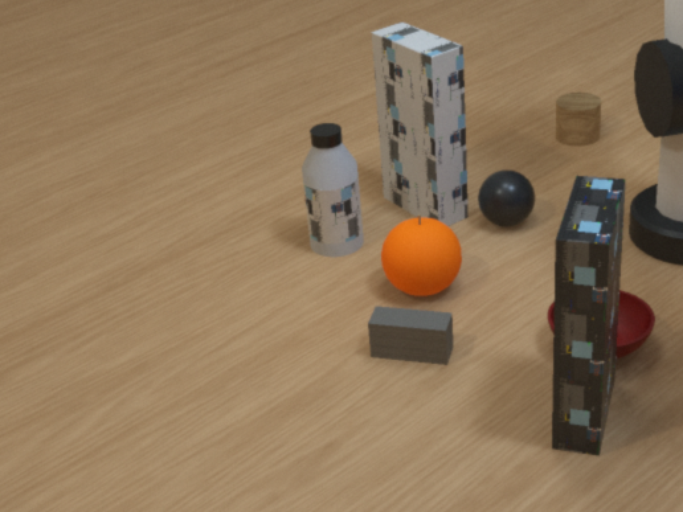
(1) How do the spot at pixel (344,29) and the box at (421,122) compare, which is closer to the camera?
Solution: Of the two, the spot at pixel (344,29) and the box at (421,122), the one nearest the camera is the box at (421,122).
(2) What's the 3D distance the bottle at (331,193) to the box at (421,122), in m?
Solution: The distance from the bottle at (331,193) to the box at (421,122) is 0.1m.
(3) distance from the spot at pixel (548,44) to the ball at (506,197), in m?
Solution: Measured in 3D, the distance from the spot at pixel (548,44) to the ball at (506,197) is 0.5m.
